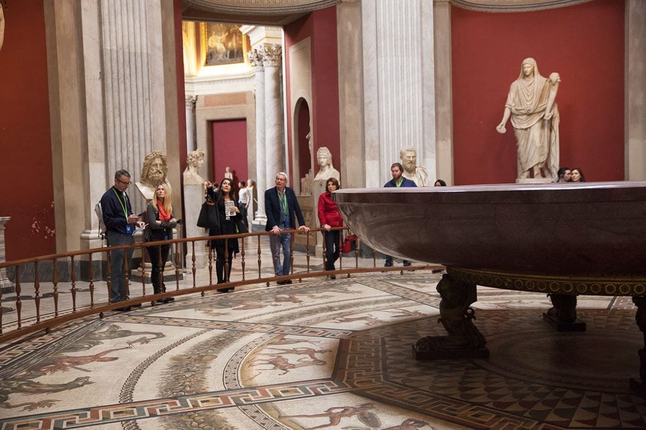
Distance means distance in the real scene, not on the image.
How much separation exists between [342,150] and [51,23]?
5159mm

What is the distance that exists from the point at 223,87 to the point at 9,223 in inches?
477

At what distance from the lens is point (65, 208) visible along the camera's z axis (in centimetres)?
946

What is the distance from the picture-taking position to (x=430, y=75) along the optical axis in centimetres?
1142

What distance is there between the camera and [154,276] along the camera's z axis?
280 inches

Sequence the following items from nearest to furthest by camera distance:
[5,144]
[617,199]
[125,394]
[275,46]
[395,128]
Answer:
[617,199], [125,394], [5,144], [395,128], [275,46]

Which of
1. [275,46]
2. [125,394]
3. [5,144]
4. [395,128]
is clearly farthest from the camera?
[275,46]

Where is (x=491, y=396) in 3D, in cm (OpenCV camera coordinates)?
(94, 101, 369)

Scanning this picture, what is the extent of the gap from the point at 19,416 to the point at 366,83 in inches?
349

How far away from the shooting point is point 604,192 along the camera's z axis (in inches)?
111

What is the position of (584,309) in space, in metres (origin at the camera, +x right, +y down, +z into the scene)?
(2.39, 0.86, 6.09)

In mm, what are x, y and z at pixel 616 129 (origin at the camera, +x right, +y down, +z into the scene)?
(5439, -1580, 12320)

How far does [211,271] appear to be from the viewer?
750 centimetres

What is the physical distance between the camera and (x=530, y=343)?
4.84 metres

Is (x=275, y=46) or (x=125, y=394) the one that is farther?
(x=275, y=46)

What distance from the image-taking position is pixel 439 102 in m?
12.3

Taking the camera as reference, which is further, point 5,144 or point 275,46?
point 275,46

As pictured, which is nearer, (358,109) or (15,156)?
(15,156)

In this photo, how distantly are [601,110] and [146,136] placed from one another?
8.28 metres

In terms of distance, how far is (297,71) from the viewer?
44.4ft

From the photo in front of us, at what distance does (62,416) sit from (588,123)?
11.3 meters

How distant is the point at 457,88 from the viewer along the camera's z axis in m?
12.5

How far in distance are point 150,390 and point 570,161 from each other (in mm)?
10471
